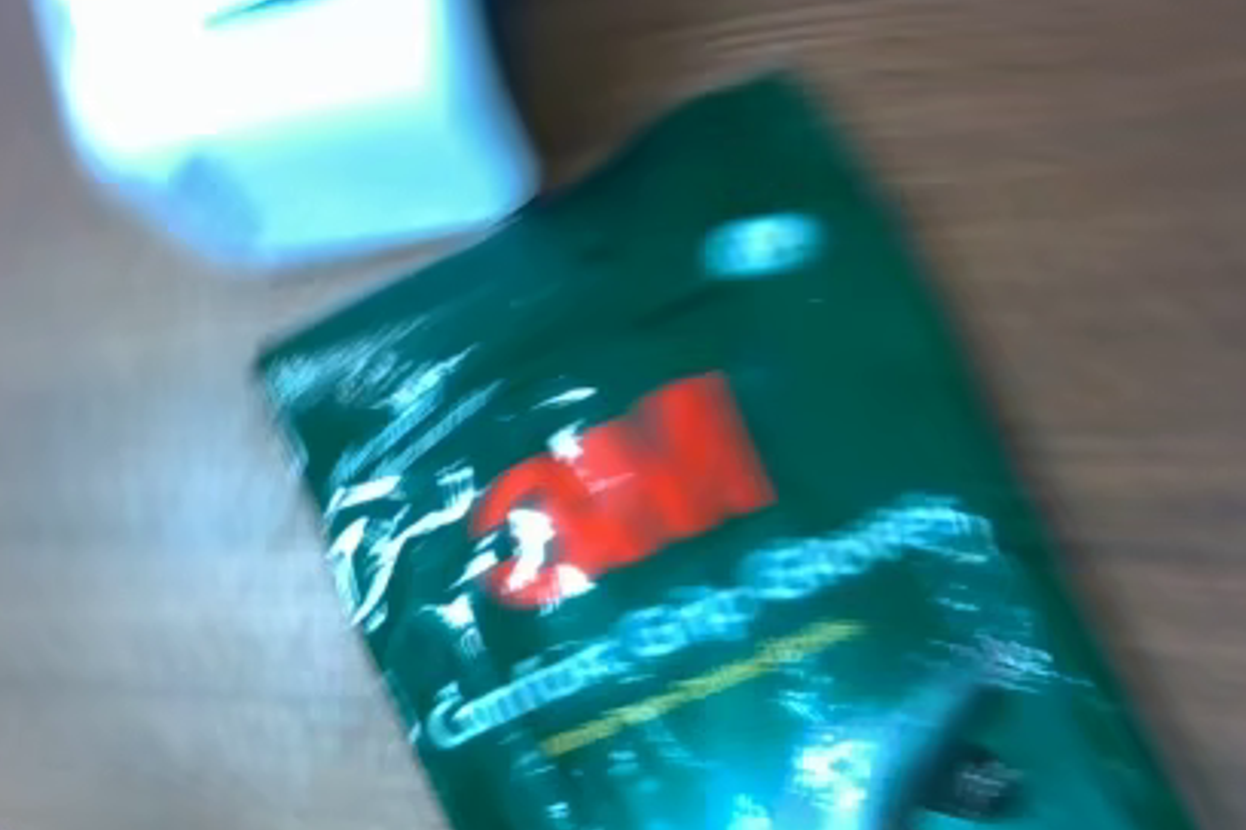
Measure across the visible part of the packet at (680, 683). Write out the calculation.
Actual size ≈ 13.0 cm
Endpoints: (442, 802), (1030, 509)
Apparent size = √((1030 − 442)² + (802 − 509)²) = 657 px
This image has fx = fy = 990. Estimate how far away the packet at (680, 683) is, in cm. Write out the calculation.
Distance = focal length × actual size ÷ apparent size = 990 × 13.0 ÷ 657 = 19.6 cm
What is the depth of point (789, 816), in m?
0.183
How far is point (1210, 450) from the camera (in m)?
0.179
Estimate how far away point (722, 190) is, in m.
0.207
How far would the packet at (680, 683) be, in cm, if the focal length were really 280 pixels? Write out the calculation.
Distance = focal length × actual size ÷ apparent size = 280 × 13.0 ÷ 657 = 5.5 cm
